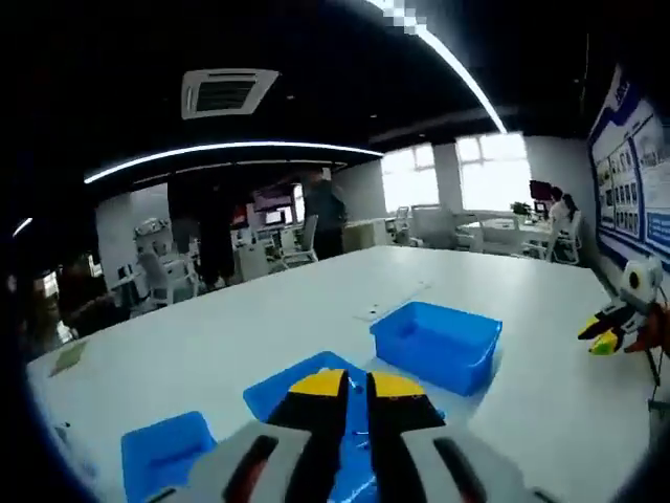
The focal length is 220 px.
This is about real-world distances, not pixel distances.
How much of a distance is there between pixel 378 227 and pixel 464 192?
203.0cm

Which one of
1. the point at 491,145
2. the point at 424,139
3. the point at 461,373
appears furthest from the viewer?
the point at 424,139

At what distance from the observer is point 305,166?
15.907ft

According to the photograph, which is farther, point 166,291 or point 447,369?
point 166,291

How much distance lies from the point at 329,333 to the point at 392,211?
201.23 inches

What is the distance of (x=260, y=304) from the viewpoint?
1.944 feet

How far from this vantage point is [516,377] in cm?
21.1

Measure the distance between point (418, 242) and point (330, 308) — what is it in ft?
5.140

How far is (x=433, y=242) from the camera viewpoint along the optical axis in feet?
6.846

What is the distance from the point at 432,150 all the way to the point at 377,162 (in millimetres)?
1395

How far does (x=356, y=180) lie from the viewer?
5.293 m

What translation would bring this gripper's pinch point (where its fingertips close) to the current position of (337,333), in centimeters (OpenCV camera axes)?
(-2.2, 6.7, 28.5)

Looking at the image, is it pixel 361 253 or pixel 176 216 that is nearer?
pixel 361 253

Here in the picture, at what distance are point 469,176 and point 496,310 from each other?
4536 millimetres

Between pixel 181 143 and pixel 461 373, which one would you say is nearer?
pixel 461 373

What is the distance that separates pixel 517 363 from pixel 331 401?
310 mm

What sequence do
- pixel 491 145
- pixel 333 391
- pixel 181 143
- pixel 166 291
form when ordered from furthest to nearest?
pixel 491 145 > pixel 181 143 > pixel 166 291 > pixel 333 391

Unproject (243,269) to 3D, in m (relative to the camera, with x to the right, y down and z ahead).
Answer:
(-1.427, -0.029, 2.688)

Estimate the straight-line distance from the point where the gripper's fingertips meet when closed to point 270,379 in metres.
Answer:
0.143

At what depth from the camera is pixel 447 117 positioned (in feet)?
9.600

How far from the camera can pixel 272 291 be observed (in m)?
0.686

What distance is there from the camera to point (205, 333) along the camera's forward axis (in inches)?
16.86

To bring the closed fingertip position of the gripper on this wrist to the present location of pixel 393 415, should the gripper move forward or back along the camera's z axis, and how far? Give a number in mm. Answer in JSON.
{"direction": "back", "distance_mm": 54}

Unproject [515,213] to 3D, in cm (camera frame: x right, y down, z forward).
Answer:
(233.0, -83.0, 239.6)

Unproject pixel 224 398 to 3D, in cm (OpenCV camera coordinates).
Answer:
(-18.1, 18.1, 23.9)

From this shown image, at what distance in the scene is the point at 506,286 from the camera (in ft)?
1.655

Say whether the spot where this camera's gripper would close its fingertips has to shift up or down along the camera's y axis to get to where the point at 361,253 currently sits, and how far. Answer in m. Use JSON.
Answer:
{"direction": "up", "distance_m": 0.150}
